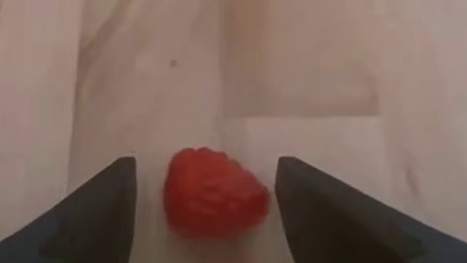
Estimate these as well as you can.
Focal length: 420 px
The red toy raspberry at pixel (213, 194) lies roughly 0.7 cm from the fingertips.
